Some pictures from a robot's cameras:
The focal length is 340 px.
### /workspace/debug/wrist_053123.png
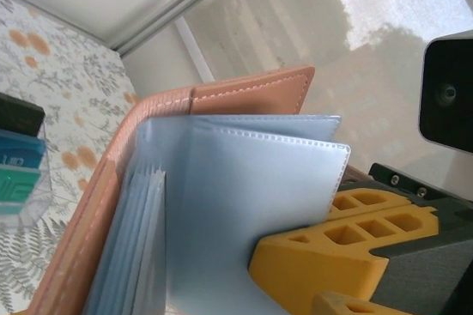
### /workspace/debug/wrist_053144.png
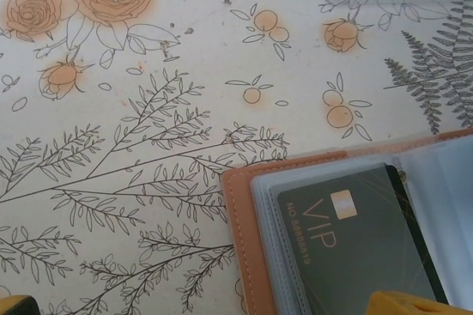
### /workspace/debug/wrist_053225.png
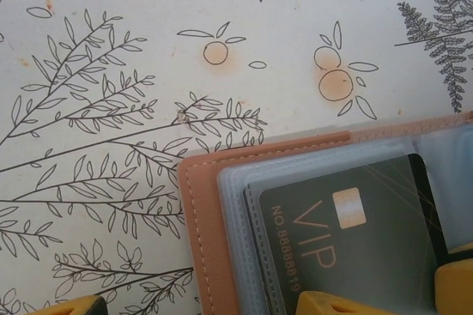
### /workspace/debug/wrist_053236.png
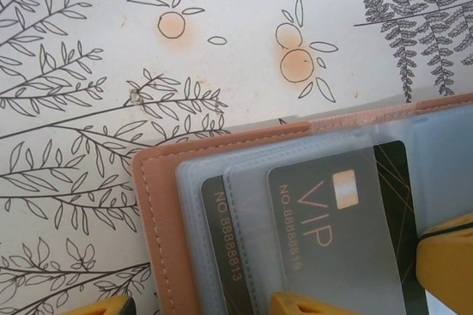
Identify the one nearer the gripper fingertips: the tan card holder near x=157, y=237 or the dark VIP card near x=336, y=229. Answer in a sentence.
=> Pretty sure it's the tan card holder.
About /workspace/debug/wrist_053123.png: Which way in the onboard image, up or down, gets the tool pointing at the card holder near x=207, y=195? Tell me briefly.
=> Up in the wrist-cam view.
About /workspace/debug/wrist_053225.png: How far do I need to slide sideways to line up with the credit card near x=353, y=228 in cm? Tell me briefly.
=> About 4 centimetres to the right.
